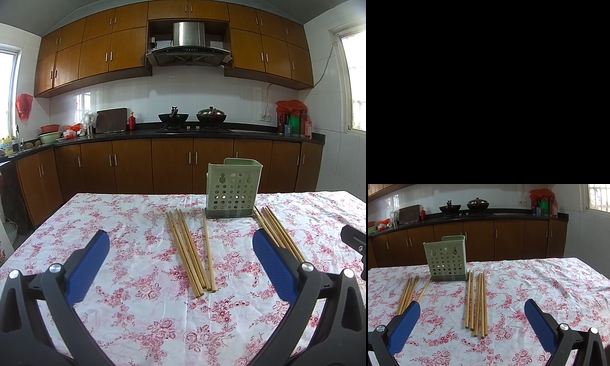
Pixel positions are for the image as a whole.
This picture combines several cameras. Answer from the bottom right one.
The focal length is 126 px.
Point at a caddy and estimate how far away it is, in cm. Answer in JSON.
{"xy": [446, 261], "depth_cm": 38.2}
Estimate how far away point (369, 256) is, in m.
1.425
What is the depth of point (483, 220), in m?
1.387
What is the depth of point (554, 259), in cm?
52.3
